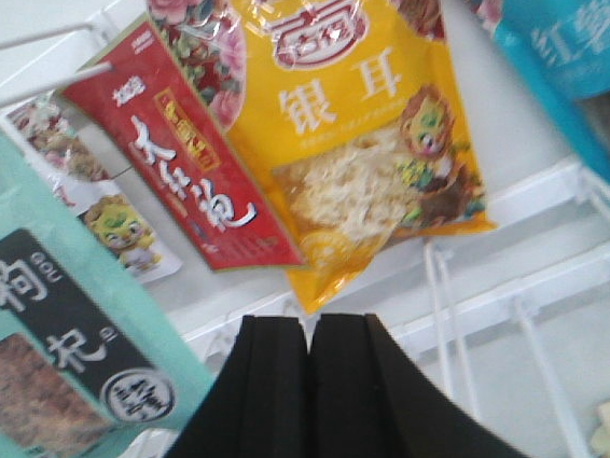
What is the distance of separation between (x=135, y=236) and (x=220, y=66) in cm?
18.8

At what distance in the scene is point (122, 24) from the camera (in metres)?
0.406

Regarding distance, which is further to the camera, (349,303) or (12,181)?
(349,303)

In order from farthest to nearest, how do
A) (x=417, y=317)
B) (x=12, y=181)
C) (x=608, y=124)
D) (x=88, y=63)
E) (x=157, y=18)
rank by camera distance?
(x=417, y=317)
(x=88, y=63)
(x=608, y=124)
(x=157, y=18)
(x=12, y=181)

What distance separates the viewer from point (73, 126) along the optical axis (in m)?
0.468

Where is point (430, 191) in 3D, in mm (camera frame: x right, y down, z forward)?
(98, -30, 414)

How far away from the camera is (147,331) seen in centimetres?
22.7

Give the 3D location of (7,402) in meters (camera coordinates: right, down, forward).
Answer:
(-0.135, 0.078, 0.245)

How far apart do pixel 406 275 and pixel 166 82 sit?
296mm

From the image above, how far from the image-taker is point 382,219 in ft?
1.358

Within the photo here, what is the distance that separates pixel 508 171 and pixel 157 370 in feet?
1.150

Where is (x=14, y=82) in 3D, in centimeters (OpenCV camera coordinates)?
(-24.0, -12.2, 43.9)

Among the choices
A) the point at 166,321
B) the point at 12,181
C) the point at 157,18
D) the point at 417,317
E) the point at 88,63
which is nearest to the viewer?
the point at 12,181

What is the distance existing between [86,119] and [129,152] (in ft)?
0.152

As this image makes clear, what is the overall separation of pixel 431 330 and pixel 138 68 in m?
0.360

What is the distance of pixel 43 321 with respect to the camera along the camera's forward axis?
0.727 ft

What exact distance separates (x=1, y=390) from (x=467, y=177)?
1.134 ft

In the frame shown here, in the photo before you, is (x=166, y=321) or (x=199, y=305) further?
(x=199, y=305)

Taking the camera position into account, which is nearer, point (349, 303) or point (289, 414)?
point (289, 414)

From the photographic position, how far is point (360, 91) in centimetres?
37.5

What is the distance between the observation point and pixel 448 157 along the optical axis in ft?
1.366

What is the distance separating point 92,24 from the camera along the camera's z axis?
40.9 cm

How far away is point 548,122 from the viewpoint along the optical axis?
44.1 cm
